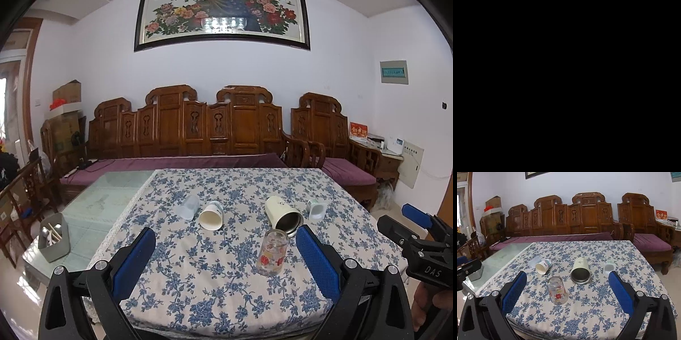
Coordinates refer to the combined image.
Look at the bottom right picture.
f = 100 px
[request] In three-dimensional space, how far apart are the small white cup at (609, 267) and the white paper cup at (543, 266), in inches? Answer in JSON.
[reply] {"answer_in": 13.4}
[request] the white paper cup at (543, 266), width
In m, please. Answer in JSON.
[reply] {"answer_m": 0.091}
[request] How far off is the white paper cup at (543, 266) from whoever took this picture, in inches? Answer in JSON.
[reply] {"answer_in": 20.3}
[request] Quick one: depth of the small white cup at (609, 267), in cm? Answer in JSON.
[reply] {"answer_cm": 46.4}
